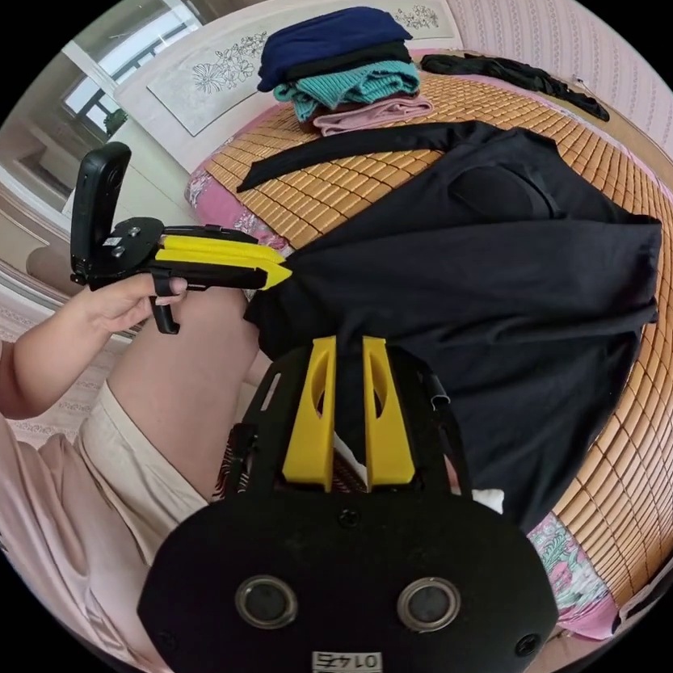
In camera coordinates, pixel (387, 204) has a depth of 12.3 inches.
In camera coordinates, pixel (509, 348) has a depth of 8.1 inches.
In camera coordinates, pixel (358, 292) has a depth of 11.3 inches.
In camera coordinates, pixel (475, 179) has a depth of 10.6 inches.
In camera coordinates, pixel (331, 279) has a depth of 12.0 inches.
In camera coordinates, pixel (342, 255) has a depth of 12.2 inches.
